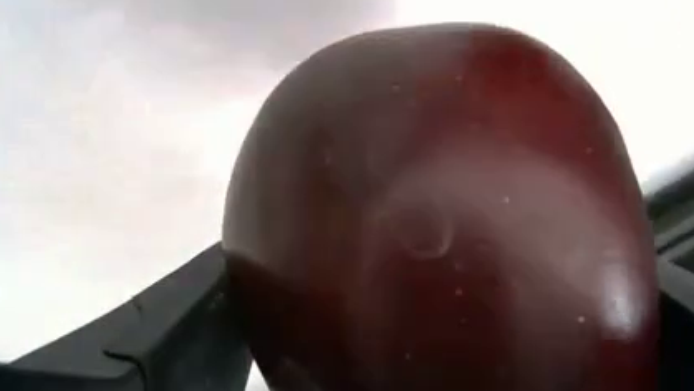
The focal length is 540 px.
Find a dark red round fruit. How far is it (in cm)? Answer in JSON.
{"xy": [438, 244], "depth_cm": 6.4}
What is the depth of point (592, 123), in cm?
7.3
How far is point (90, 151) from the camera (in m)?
0.17
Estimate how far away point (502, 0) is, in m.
0.17
